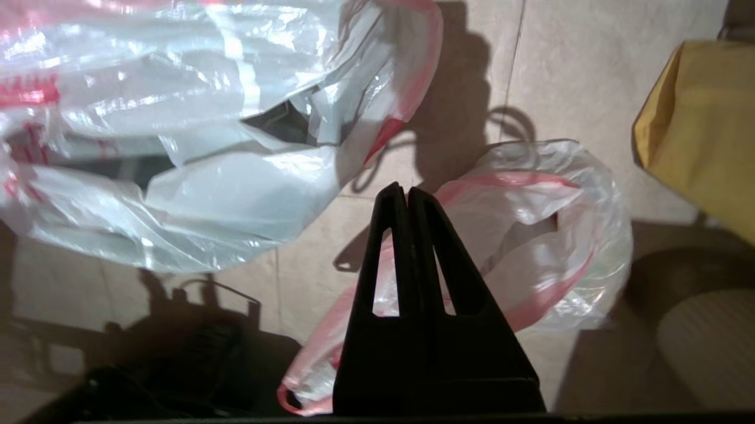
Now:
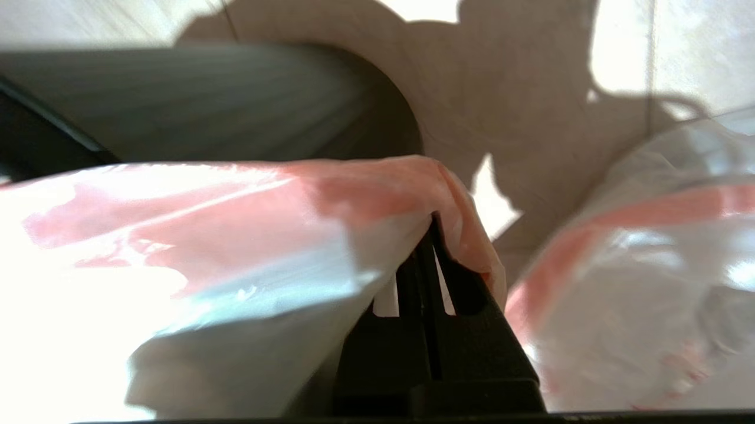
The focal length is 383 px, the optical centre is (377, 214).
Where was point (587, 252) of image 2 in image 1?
[458, 196]
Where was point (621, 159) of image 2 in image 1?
[484, 155]
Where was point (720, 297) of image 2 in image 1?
[514, 229]
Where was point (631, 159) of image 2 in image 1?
[488, 155]
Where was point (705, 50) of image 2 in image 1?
[528, 107]
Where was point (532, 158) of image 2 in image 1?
[438, 145]
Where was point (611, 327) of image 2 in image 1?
[463, 240]
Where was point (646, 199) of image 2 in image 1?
[491, 174]
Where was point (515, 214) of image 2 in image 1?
[422, 179]
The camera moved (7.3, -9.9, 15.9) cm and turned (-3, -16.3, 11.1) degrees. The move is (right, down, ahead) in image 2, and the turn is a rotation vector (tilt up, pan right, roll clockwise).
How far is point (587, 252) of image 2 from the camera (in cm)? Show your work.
Same point in image 1: (458, 196)
Lens distortion: small
With the camera's turn undone = (458, 196) rotated by (3, 16.3, -11.1) degrees = (575, 144)
Parallax in y = 144 − 252 = -108 px
Pixels from centre = 144 − 214 = -70 px
Depth = (focal length × move down − pixels from centre × move ahead) / parallax = (383 × (-9.9) − (-70) × 15.9) / (-108) = (-3791.7 − (-1113)) / (-108) = -2678.7 / (-108) = 24.8 cm
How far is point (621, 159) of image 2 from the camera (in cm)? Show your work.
Same point in image 1: (484, 155)
Lens distortion: small
With the camera's turn undone = (484, 155) rotated by (3, 16.3, -11.1) degrees = (598, 91)
Parallax in y = 91 − 159 = -68 px
Pixels from centre = 91 − 214 = -123 px
Depth = (focal length × move down − pixels from centre × move ahead) / parallax = (383 × (-9.9) − (-123) × 15.9) / (-68) = (-3791.7 − (-1955.7)) / (-68) = -1836 / (-68) = 27.0 cm
